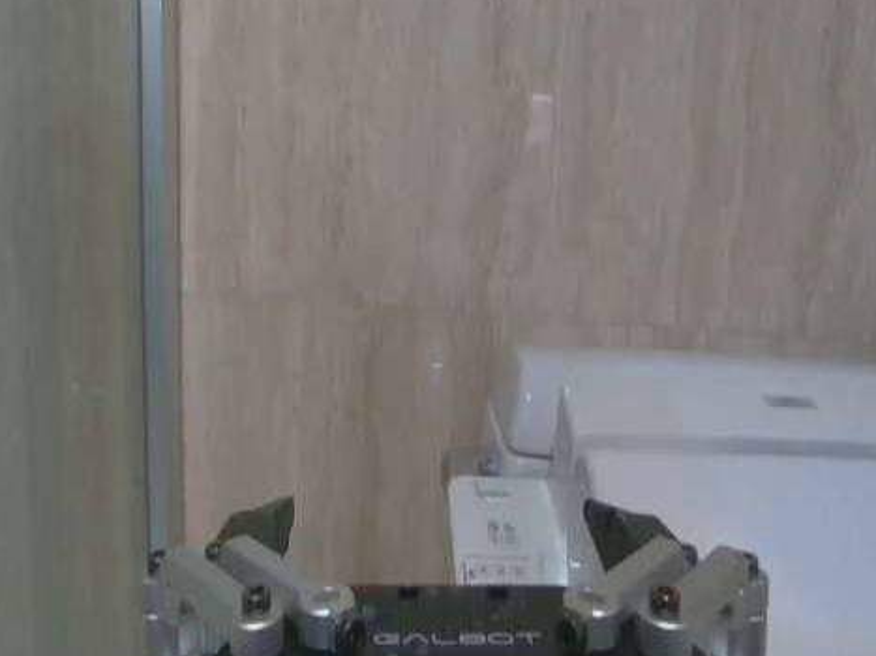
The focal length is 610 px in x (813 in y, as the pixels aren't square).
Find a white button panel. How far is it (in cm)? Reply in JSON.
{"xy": [511, 538], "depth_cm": 47.7}
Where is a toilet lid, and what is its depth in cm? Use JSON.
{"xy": [826, 506], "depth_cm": 39.9}
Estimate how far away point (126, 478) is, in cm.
68.8
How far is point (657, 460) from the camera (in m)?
0.431
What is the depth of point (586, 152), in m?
0.709
